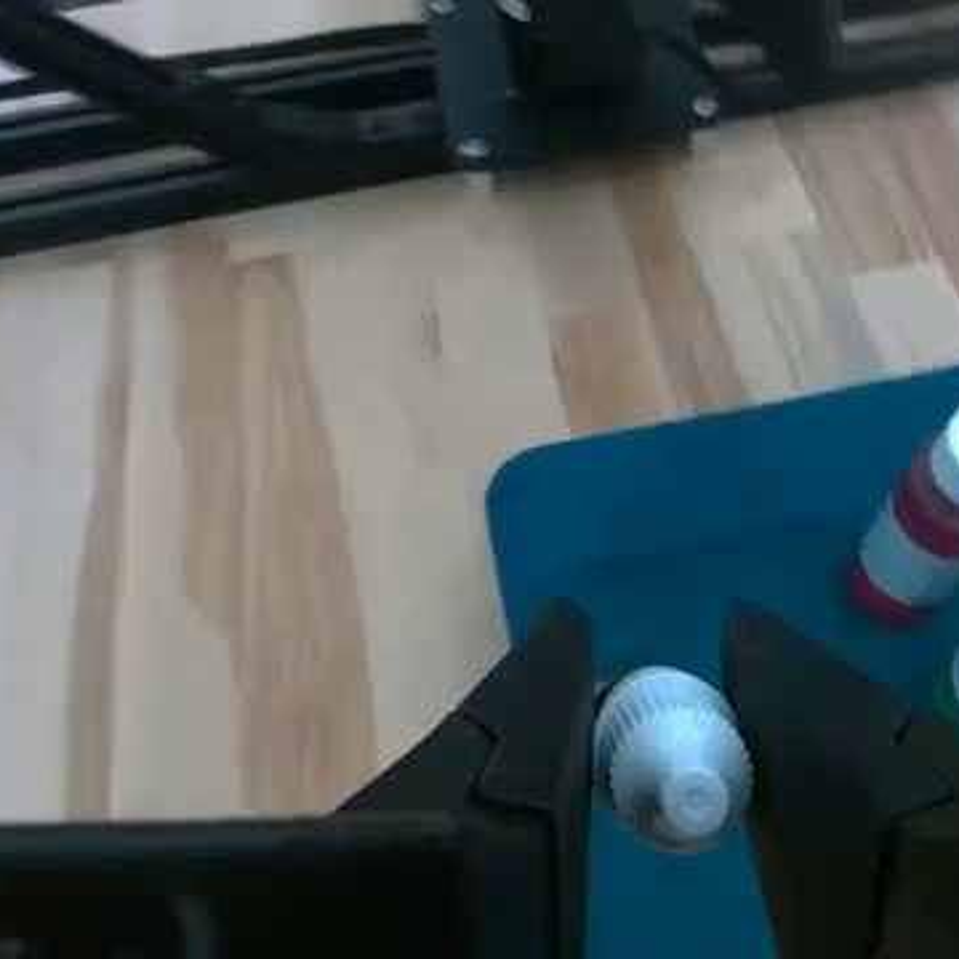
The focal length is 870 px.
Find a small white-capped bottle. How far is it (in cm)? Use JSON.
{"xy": [669, 755], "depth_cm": 8.9}
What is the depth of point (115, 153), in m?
0.413
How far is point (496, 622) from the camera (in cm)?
30.9
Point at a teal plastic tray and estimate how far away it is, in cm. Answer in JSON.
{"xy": [787, 480], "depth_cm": 29.9}
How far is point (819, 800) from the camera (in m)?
0.072
